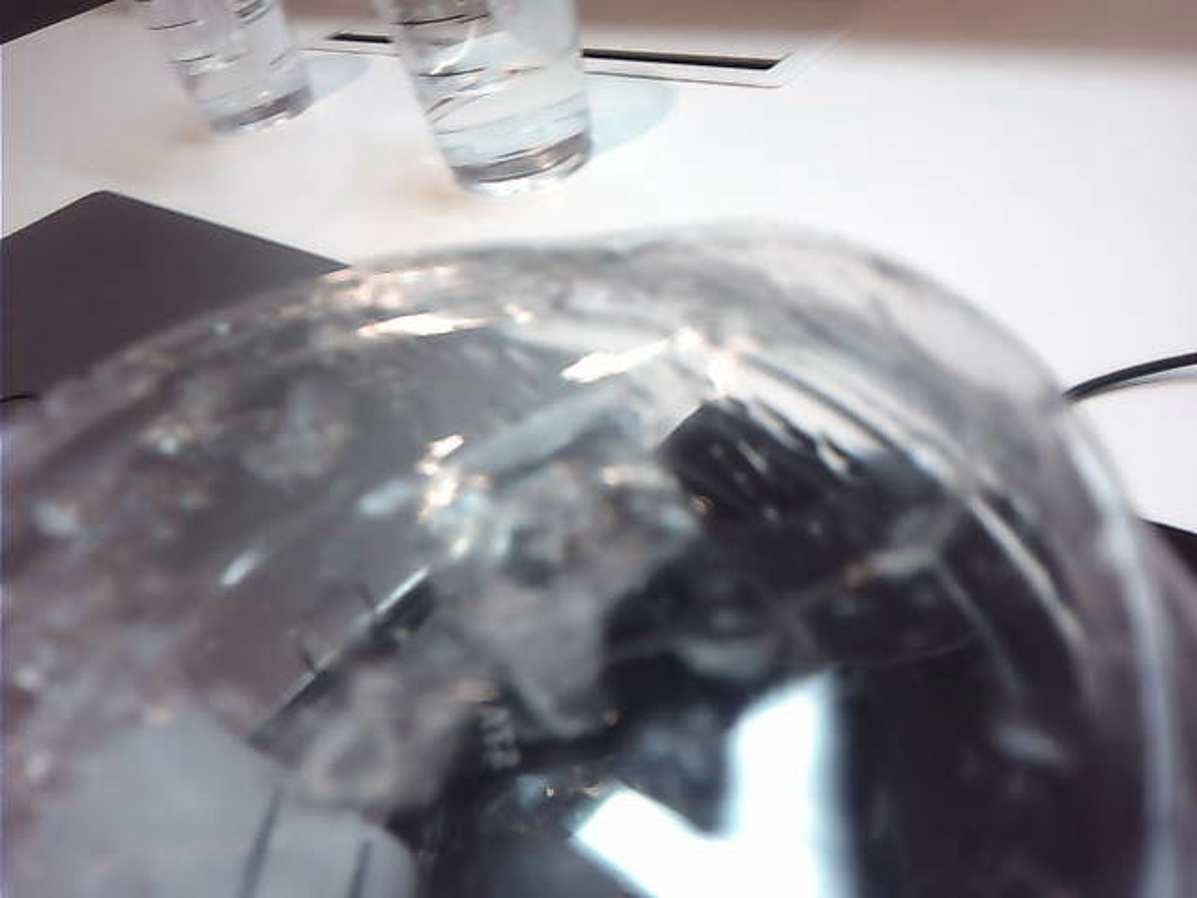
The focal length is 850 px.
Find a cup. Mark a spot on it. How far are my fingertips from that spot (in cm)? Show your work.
Where the fingertips would meet: pixel (529, 777), depth ≈ 9.6 cm
Cup: pixel (492, 64), depth ≈ 31.9 cm
Ahead = object depth − fingertip depth = 31.9 − 9.6 = 22.3 cm
Right of the fingertips ≈ -3.5 cm
Down from the fingertips ≈ -18.0 cm
Total distance = √(ahead² + right² + down²) = √(22.3² + (-3.5)² + (-18.0)²) = 28.9 cm
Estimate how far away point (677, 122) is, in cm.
37.8
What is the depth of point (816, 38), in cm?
41.8
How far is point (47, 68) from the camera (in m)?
0.757
